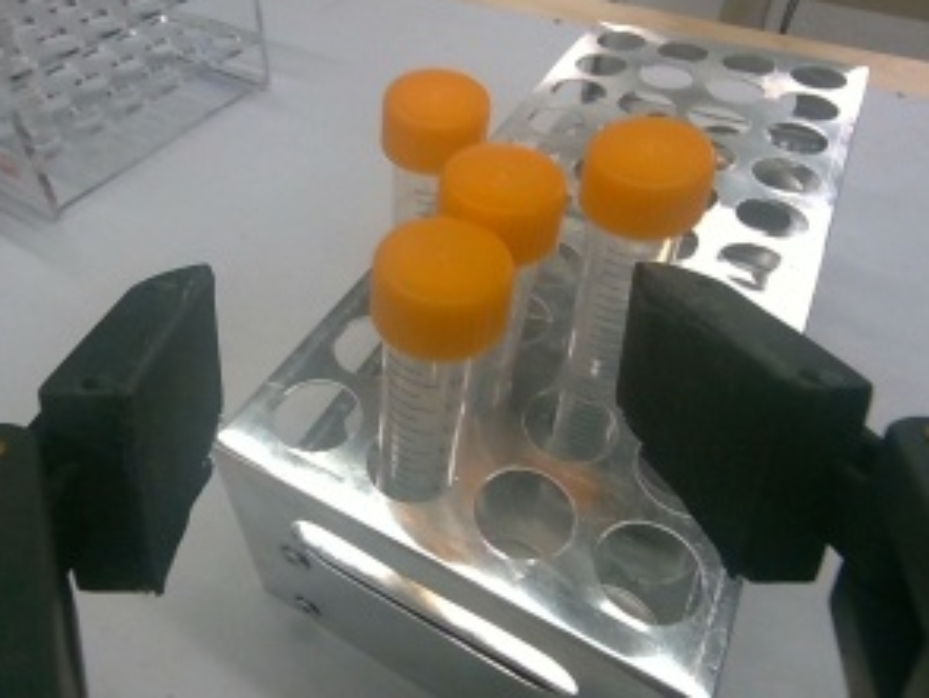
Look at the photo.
One person says the orange-capped tube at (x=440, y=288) is left of the orange screw cap at (x=649, y=168) in the camera view; another says right. Which word did the mistaken person use: left or right?
=> right
With image x growing to the right, if the target is the orange-capped tube and the gripper is at the orange screw cap at (x=649, y=168), is the error (target x minus gripper x) positive or negative?
=> negative
Suppose the gripper picks items starting from the bottom of the frame and working up. Which of the orange screw cap at (x=649, y=168) or the orange-capped tube does it pick first?
=> the orange-capped tube
